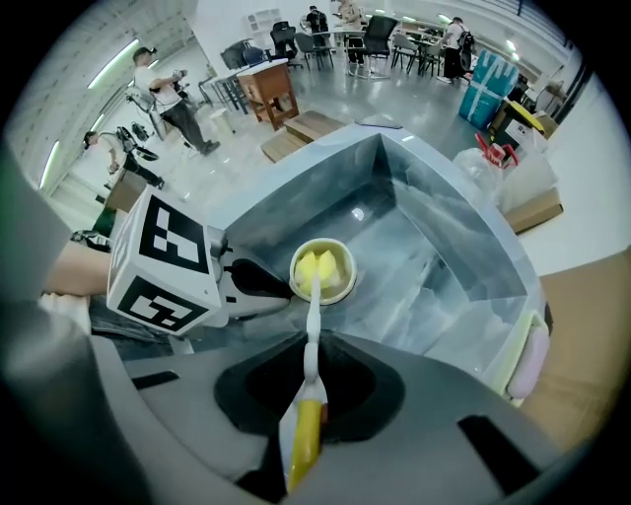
the cup seen at column 344, row 284 depth (from camera)	195 millimetres
point column 305, row 125 rearward offset from point column 388, row 152	1007 millimetres
d(the cup seen at column 344, row 284, point column 330, row 228)	131 millimetres
point column 295, row 144 depth estimate	1272 millimetres
viewer distance to point column 384, row 162	230 millimetres
larger camera distance point column 373, row 339 or point column 330, row 228	Point column 330, row 228
depth at point column 297, row 191	209 millimetres
